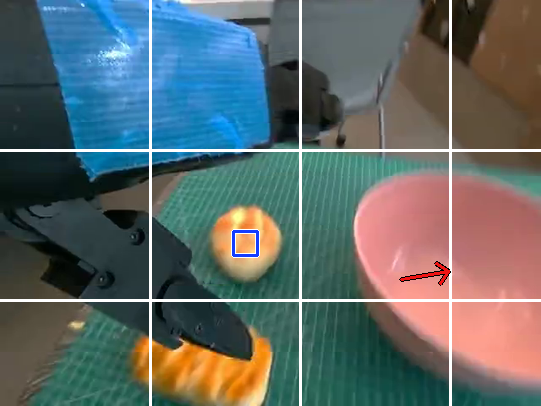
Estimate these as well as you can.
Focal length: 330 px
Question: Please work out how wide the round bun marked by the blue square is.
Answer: 7.4 cm

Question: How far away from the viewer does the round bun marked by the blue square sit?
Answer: 33.0 cm

